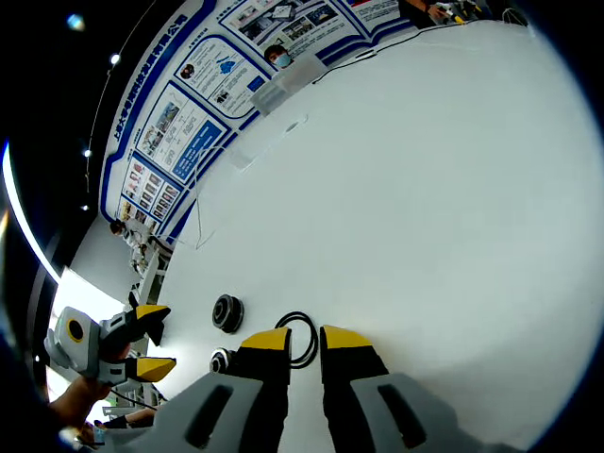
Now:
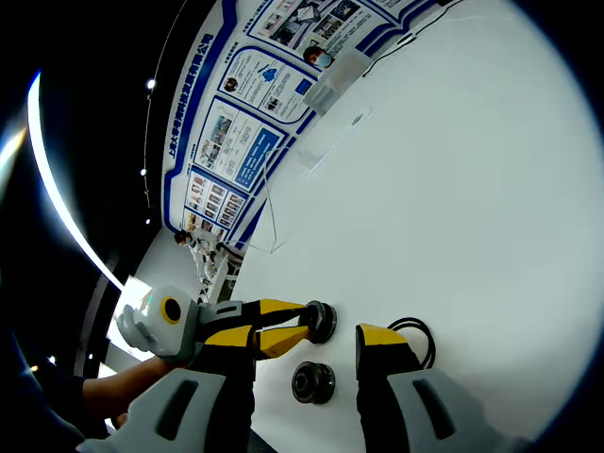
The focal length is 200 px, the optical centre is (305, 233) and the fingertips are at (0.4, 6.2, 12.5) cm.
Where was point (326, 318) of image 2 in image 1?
[233, 310]
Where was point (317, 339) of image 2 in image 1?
[227, 328]
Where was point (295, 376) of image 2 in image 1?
[212, 359]
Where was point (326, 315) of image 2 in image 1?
[234, 308]
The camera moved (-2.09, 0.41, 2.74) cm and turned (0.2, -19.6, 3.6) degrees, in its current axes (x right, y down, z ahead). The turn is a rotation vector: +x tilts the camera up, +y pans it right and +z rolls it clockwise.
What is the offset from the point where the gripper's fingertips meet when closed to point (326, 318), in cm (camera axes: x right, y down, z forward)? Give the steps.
Match in image 1: (233, 310)
Lens distortion: too large to triangulate
Depth by eye ≈ 17.6 cm
Right of the camera ≈ 1.9 cm
Down from the camera ≈ 8.0 cm
Offset = (right, down, depth) - fingertips = (1.9, 8.0, 17.6) - (0.4, 6.2, 12.5) = (1.5, 1.8, 5.1) cm
Is that point where the fingertips would close? no
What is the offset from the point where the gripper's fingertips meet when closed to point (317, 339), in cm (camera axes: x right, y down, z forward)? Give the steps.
Match in image 1: (227, 328)
Lens distortion: too large to triangulate
Depth by eye ≈ 17.6 cm
Right of the camera ≈ 1.1 cm
Down from the camera ≈ 10.3 cm
Offset = (right, down, depth) - fingertips = (1.1, 10.3, 17.6) - (0.4, 6.2, 12.5) = (0.7, 4.1, 5.1) cm
Is that point where the fingertips would close? no
